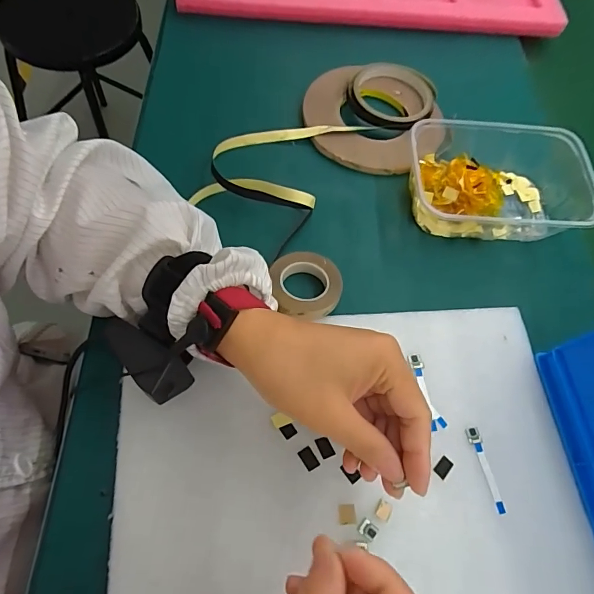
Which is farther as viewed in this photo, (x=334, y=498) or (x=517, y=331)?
(x=517, y=331)

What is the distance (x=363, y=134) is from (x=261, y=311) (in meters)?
0.276

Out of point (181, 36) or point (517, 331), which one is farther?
point (181, 36)

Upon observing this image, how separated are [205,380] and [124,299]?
0.081 metres

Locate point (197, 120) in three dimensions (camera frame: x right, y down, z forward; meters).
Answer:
(-0.137, -0.240, 0.573)

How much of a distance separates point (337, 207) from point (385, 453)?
0.246 metres

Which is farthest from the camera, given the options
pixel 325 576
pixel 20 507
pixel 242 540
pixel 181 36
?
pixel 181 36

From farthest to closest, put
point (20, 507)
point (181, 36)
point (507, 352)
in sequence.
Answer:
point (181, 36), point (507, 352), point (20, 507)

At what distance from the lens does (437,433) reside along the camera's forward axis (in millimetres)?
312

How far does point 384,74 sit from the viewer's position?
477mm

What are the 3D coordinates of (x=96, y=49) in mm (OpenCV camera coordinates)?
(-464, -567, 961)

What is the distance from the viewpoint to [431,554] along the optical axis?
0.275 meters

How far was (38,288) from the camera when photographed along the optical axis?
338 mm

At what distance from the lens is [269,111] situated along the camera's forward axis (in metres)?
0.560

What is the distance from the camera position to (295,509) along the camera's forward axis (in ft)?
0.900

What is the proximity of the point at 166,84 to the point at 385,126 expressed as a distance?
11.80 inches

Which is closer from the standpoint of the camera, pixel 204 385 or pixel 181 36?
pixel 204 385

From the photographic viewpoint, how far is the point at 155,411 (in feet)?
0.958

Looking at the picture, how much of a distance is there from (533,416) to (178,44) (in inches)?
21.92

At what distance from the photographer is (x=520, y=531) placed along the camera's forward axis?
28.8 cm

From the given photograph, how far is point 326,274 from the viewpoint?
35.6 cm

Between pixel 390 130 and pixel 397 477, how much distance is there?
348 millimetres

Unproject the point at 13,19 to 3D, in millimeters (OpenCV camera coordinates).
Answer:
(-618, -602, 904)
